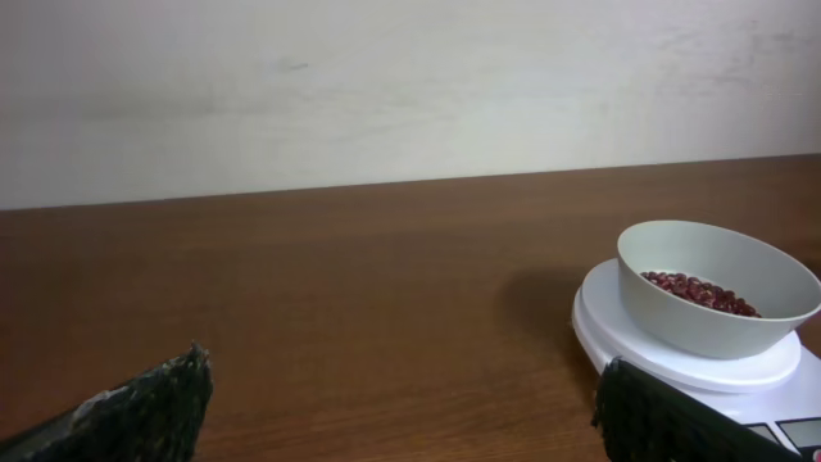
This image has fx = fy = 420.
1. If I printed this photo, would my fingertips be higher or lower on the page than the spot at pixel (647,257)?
Lower
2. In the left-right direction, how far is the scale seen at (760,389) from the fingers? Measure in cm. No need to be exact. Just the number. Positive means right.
23
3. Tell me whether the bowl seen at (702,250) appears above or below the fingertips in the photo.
Above
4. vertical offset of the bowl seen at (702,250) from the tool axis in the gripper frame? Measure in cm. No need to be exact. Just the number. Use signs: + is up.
-9
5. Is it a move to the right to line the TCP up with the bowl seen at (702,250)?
Yes
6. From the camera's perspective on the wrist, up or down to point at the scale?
down
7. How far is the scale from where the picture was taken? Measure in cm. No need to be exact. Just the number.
27
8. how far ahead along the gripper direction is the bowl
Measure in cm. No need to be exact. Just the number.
23
